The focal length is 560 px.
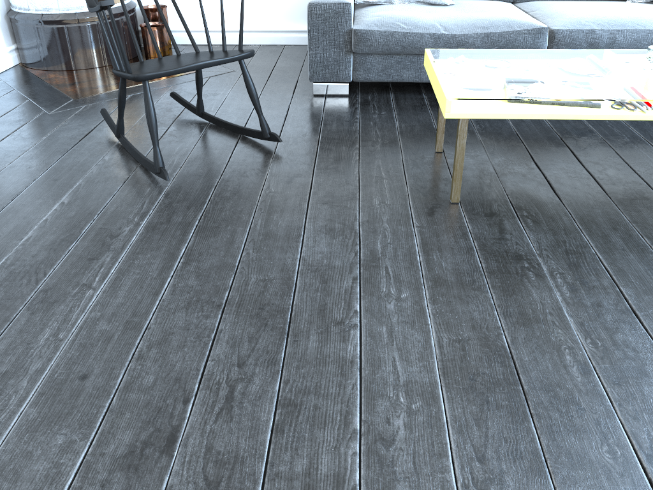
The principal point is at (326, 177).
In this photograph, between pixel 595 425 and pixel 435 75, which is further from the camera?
pixel 435 75

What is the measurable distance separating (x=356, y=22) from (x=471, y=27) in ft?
1.88

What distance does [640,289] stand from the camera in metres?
1.49

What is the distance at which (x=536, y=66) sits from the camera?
9935mm

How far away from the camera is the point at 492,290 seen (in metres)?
1.49

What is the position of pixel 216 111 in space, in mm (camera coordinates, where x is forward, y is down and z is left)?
(2753, -324, 539)

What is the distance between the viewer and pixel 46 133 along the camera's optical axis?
2.52 metres

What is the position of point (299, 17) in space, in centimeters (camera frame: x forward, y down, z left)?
(390, -111, 19)

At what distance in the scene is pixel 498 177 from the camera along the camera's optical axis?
2.09 metres

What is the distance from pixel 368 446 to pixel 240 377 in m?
0.32

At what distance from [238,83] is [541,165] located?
1.72 metres

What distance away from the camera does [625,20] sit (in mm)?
2750

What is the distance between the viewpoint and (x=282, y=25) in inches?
155

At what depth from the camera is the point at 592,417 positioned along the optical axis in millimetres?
1127

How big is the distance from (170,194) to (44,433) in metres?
0.99

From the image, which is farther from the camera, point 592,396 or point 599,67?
point 599,67

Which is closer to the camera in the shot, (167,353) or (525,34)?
(167,353)

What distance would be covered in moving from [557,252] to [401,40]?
1.46 meters

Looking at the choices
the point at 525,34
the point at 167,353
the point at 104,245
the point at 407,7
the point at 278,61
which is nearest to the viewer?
the point at 167,353

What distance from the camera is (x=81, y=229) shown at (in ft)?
5.87

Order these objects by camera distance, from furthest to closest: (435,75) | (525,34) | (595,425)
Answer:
(525,34)
(435,75)
(595,425)

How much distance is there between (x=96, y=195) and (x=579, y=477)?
1.67 m

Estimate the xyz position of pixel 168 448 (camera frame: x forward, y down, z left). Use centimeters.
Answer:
(108, 52, 30)
